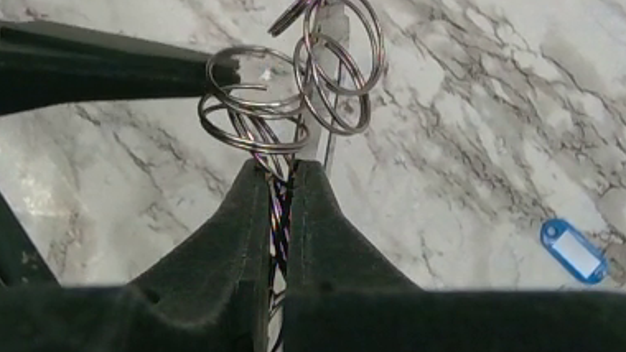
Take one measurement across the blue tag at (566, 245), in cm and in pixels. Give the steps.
True span ≈ 4.9 cm
Edges: (543, 225), (603, 276)
Span in pixels = √((603 - 543)² + (276 - 225)²) = 79 px
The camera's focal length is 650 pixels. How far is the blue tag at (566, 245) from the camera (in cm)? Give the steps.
Depth = focal length × true span / span in pixels = 650 × 4.9 / 79 = 40.3 cm
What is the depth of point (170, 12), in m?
0.42
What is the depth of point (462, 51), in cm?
43.5
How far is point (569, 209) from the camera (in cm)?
42.2
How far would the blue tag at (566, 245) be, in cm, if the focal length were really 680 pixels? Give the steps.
Depth = focal length × true span / span in pixels = 680 × 4.9 / 79 = 42.2 cm
